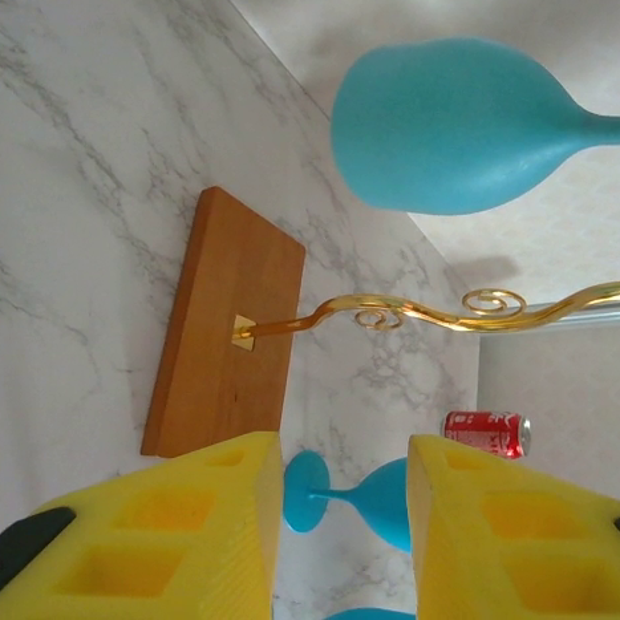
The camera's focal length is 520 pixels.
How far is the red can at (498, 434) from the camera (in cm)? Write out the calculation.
Actual size ≈ 12.4 cm
Opposite edges: (443, 431), (531, 436)
Size in pixels = √((531 - 443)² + (436 - 431)²) = 88 px
Depth = focal length · actual size / size in pixels = 520 · 12.4 / 88 = 73.3 cm
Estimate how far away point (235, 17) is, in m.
0.492
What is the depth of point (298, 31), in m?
0.506
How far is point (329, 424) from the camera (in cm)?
54.2
